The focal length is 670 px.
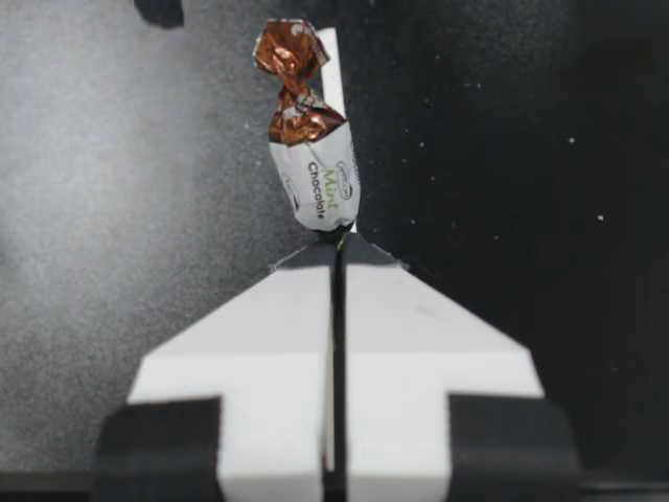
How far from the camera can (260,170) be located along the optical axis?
1.163ft

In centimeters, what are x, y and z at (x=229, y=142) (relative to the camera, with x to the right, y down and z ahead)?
(-5.4, -6.3, 35.5)

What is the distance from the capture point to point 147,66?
0.357 m

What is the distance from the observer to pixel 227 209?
357 mm

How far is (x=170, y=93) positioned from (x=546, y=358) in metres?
0.243

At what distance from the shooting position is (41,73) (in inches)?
14.26

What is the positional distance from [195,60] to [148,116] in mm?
39

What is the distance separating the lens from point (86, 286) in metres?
0.366

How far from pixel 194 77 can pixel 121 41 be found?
0.045m

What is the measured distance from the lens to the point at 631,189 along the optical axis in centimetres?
34.0

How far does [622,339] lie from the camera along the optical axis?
1.130 ft

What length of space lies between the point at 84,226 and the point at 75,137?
0.049 m

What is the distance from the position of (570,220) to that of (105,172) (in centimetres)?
24.8

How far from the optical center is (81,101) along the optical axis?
0.361m

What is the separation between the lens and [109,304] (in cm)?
36.5

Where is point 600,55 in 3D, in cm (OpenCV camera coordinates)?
(13.7, -10.4, 33.8)

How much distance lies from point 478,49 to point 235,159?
13.8 centimetres

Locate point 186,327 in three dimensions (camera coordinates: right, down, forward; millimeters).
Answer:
(-79, 36, 362)
